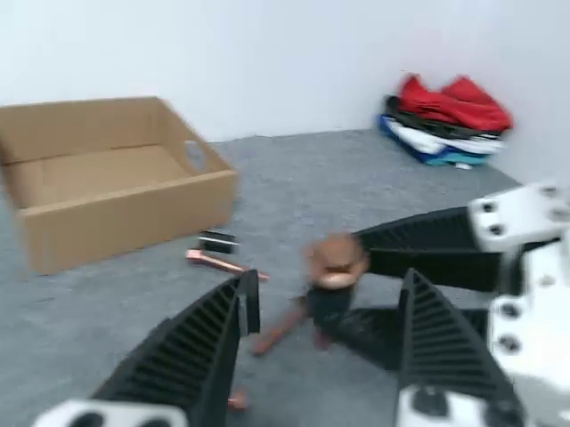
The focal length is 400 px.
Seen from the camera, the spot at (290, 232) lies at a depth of 451 mm.
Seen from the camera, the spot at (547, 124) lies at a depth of 636 mm.
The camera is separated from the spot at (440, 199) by 582 mm.
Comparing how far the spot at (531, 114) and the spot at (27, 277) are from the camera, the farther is the spot at (531, 114).
